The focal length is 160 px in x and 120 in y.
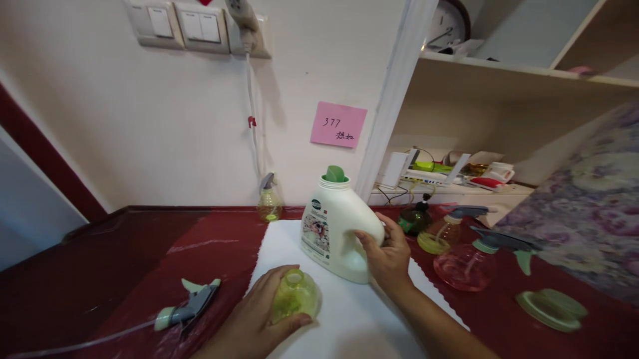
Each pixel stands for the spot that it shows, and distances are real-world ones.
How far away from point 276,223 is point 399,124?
1.063m

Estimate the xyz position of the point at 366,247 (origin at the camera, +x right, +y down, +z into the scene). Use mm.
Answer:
(86, 148, 257)

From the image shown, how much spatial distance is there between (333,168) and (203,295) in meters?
0.381

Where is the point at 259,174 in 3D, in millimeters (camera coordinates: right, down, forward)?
(-174, -21, 501)

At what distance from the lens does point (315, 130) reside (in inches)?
17.40

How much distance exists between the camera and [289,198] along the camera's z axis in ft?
1.819

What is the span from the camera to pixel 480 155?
889 millimetres

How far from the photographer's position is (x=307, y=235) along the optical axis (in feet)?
1.162

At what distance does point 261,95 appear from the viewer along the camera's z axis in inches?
15.26

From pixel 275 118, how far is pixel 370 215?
0.390 m

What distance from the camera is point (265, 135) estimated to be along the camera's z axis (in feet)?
1.447

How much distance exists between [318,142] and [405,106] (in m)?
0.857

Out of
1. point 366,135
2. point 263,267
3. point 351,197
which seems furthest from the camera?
point 366,135

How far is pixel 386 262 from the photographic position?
23.7cm

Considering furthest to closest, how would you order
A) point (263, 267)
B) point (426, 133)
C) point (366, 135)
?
1. point (426, 133)
2. point (366, 135)
3. point (263, 267)

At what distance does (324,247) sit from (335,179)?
0.190 metres

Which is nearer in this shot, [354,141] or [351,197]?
[351,197]

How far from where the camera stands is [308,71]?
1.227 ft

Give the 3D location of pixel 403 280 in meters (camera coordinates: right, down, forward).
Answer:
(0.130, 0.196, 0.230)

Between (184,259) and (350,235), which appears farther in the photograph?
(184,259)

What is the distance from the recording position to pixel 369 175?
539 mm

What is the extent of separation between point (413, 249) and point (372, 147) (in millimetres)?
396

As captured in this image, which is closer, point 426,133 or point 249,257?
point 249,257
